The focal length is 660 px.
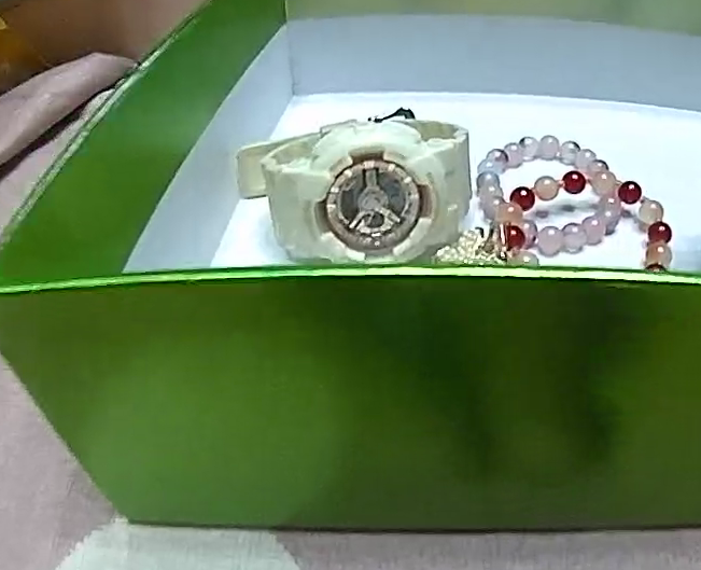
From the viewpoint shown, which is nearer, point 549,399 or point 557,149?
point 549,399

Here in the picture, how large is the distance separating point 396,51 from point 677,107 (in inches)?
4.83

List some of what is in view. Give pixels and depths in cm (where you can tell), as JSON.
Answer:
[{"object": "pink-and-red bead bracelet", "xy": [577, 196]}, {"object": "cream watch", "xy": [356, 202], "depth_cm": 17.8}, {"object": "green box", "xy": [577, 412], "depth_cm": 9.9}]

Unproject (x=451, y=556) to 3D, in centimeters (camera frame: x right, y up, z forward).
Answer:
(2.0, -5.6, 12.8)

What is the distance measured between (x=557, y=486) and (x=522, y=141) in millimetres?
150

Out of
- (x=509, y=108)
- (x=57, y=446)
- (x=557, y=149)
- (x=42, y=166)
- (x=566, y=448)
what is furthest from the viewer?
(x=42, y=166)

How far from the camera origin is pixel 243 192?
0.228 meters

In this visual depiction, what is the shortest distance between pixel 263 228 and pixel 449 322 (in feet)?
0.450

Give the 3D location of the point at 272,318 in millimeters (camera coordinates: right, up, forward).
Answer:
(-11, -4, 92)

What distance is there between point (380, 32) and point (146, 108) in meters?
0.133

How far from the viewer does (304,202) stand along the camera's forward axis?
17.9cm

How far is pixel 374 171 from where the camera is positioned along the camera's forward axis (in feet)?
0.572

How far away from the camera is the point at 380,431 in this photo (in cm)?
10.8

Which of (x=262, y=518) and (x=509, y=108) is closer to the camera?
(x=262, y=518)

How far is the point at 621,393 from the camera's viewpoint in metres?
0.094

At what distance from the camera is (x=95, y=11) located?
330 mm

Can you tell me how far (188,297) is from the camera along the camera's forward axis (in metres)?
0.092

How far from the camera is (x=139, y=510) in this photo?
0.140 meters
